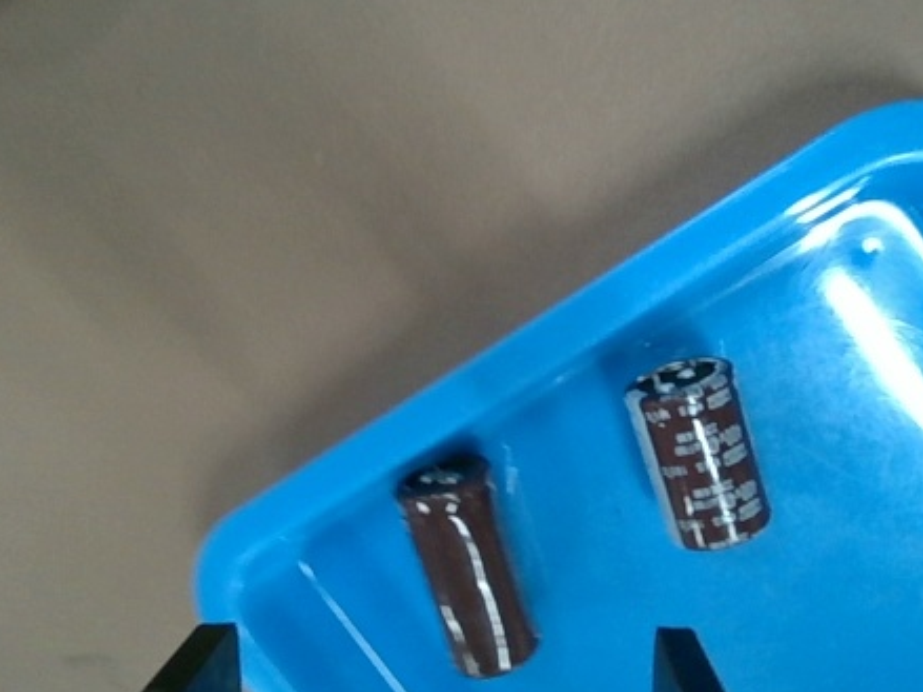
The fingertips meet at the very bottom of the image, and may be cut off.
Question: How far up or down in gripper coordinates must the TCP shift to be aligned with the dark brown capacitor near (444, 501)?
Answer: 2.0 cm up

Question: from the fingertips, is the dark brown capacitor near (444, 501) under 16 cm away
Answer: yes

